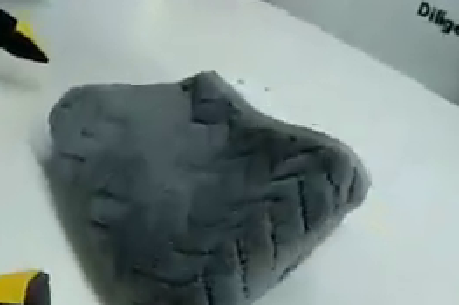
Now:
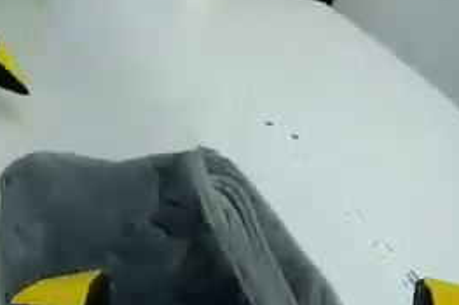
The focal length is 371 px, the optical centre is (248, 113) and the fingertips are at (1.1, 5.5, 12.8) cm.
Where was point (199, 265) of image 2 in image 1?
[237, 134]
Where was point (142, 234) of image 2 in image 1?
[186, 128]
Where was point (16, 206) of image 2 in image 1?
[78, 120]
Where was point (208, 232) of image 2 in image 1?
[239, 114]
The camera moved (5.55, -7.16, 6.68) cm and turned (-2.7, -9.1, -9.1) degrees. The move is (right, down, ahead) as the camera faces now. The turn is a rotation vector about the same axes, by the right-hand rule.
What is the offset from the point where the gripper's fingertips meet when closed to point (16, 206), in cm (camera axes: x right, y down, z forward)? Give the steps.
Match in image 1: (78, 120)
Lens distortion: too large to triangulate
Estimated depth ≈ 17.5 cm
Right of the camera ≈ -13.1 cm
Down from the camera ≈ 5.3 cm
From the fingertips = (right, down, depth) − fingertips = (-13.1, 5.3, 17.5) − (1.1, 5.5, 12.8) = (-14.2, -0.2, 4.7) cm
Would the fingertips close on that exact spot? no
